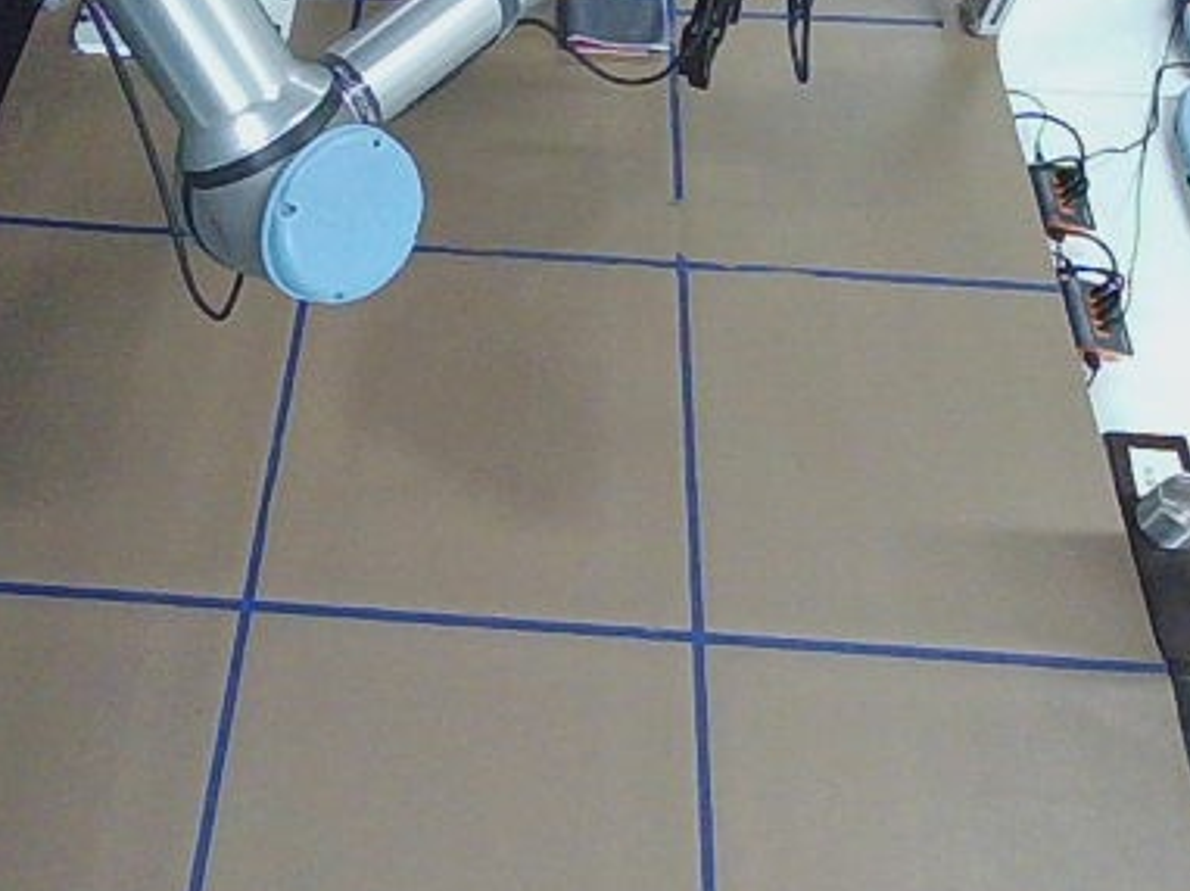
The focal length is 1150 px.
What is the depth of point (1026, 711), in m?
0.970
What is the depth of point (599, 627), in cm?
101.1
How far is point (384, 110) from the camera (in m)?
0.916
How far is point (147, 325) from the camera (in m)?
1.193
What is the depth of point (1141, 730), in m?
0.962
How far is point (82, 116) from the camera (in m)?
1.353
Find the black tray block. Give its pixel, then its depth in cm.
(1188, 596), 106.6 cm
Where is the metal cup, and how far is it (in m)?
(1172, 512), 1.084 m
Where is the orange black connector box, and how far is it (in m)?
(1060, 185), 1.381 m
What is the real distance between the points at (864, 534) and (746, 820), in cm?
28.2
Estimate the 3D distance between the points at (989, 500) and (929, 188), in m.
0.385
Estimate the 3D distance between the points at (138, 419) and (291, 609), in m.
0.250
